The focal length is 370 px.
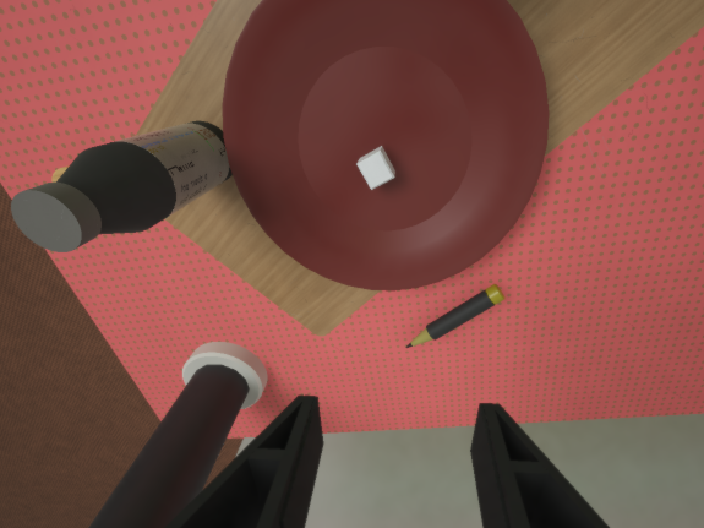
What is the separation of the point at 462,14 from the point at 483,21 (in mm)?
14

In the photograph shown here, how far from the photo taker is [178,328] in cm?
41.7

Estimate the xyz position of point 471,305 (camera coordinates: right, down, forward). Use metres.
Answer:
(0.116, 0.041, 0.337)

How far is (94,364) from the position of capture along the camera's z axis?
5.867ft

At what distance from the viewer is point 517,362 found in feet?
1.24

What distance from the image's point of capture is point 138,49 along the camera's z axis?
29.4 centimetres

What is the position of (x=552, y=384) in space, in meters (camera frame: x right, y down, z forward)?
(0.230, 0.137, 0.387)

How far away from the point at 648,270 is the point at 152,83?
1.459 feet

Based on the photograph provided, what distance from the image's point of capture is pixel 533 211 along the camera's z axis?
304 millimetres

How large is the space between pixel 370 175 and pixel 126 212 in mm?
158

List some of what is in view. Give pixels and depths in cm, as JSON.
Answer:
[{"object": "marker", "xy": [459, 315], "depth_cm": 34.2}, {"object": "plate", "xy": [394, 90], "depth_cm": 27.5}, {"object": "bottle", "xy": [124, 186], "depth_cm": 20.6}, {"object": "block", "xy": [376, 168], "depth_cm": 28.0}]

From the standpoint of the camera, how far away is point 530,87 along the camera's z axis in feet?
0.81

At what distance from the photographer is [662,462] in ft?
1.61

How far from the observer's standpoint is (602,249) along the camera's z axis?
31.0 centimetres
